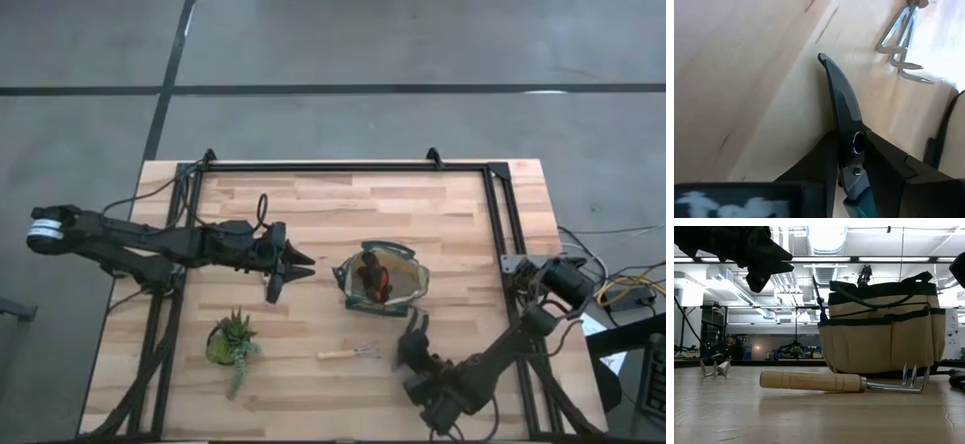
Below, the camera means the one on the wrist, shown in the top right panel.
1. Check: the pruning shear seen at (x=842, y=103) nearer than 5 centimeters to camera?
no
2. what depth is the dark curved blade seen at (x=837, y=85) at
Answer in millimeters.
Its depth is about 93 millimeters.
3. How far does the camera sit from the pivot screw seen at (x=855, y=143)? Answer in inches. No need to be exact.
Estimated at 4 inches.
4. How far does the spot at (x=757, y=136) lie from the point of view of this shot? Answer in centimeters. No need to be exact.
Close to 8 centimeters.
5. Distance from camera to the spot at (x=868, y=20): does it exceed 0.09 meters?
yes
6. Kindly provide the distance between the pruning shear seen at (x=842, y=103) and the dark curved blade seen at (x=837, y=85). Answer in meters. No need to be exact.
Roughly 0.01 meters in a straight line.
